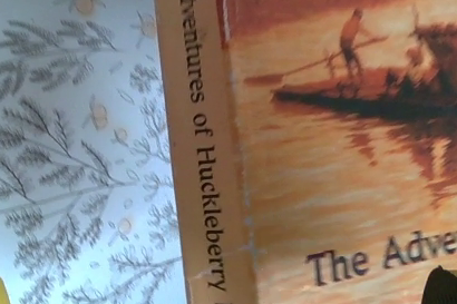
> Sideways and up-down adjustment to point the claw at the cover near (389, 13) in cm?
4.2cm to the right, then 5.2cm up
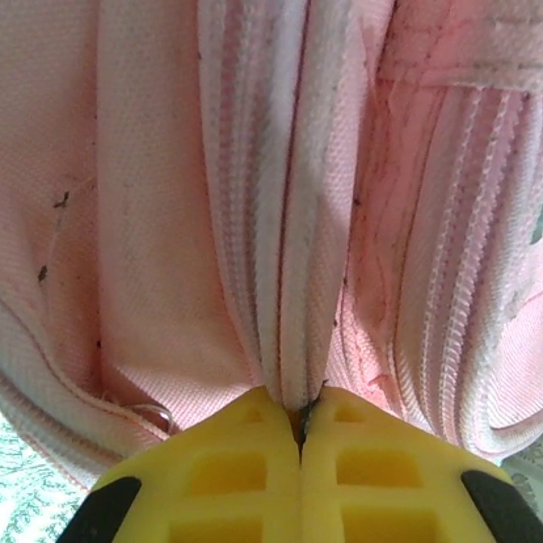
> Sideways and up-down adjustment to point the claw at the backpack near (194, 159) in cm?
1.8cm to the left, then 4.5cm up
